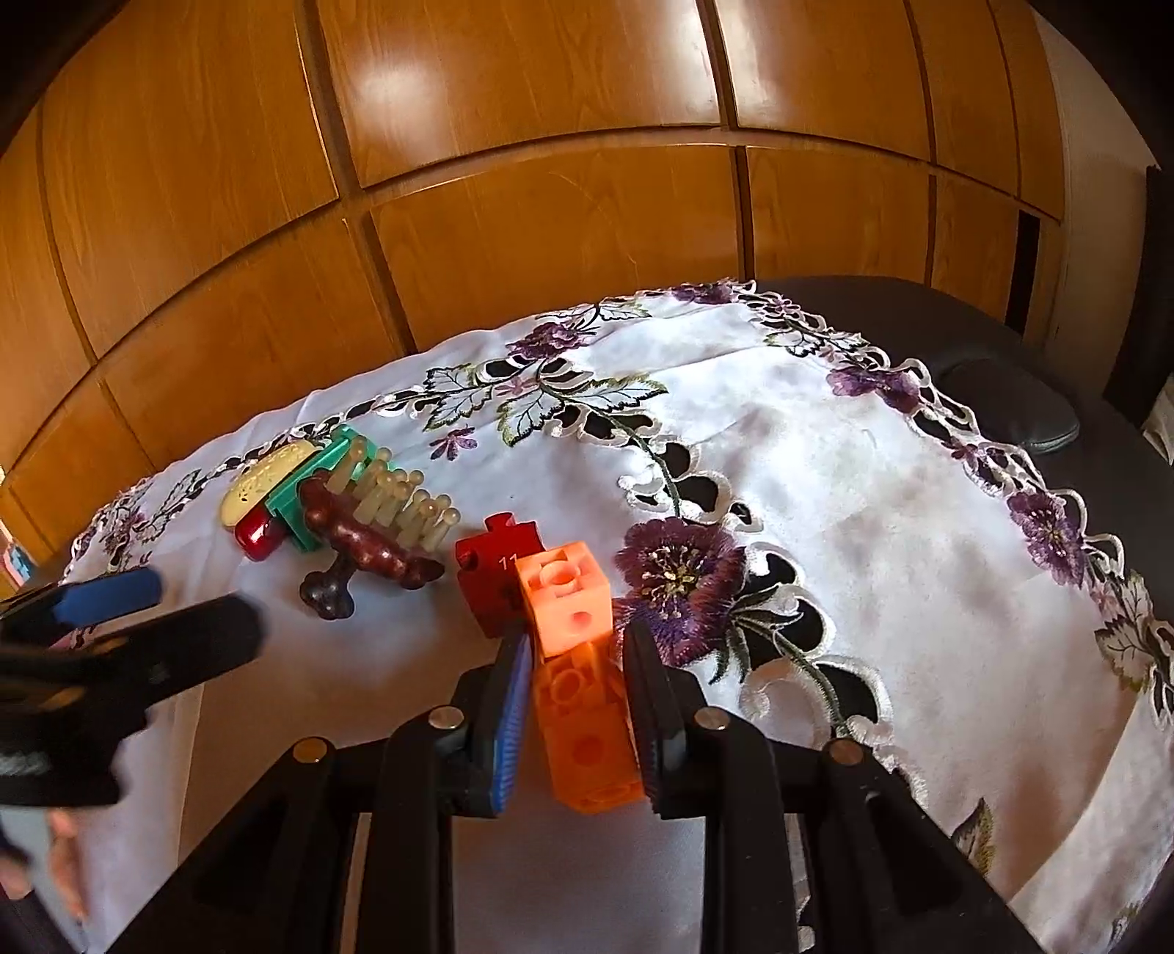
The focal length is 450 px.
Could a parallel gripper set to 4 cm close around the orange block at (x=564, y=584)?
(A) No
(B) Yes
B

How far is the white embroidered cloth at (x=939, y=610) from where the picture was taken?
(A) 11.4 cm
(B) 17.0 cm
A

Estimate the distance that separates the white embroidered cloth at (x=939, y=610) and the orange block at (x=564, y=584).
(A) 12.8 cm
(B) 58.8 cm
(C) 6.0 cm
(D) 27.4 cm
A

